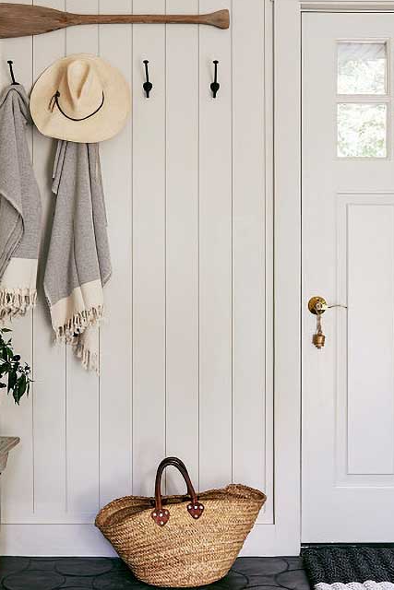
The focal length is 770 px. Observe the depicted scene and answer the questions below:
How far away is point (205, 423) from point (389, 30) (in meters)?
1.61

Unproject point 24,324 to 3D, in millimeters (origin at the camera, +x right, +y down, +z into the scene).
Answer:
(-624, 105, 2799)

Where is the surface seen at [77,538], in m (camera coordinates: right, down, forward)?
(-0.43, 0.88, 2.79)

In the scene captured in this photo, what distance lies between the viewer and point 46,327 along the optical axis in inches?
110

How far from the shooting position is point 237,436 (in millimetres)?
2815

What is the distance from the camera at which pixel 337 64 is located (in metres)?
2.86

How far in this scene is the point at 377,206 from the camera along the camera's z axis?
2858 mm

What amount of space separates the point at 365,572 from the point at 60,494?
3.61ft

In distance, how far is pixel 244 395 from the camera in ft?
9.23

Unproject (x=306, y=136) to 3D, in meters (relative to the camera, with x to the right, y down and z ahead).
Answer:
(0.41, -0.59, 2.84)

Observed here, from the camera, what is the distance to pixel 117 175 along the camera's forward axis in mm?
2792

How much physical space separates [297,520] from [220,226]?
3.62 feet

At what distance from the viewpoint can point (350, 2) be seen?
2.78m

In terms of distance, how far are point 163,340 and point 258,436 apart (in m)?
0.49

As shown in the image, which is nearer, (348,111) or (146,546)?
(146,546)

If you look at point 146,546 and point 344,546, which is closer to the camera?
point 146,546

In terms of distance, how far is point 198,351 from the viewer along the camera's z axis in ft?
9.20

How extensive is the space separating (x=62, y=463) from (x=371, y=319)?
125cm

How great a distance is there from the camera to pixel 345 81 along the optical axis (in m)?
2.87

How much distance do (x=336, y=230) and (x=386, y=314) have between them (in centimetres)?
37
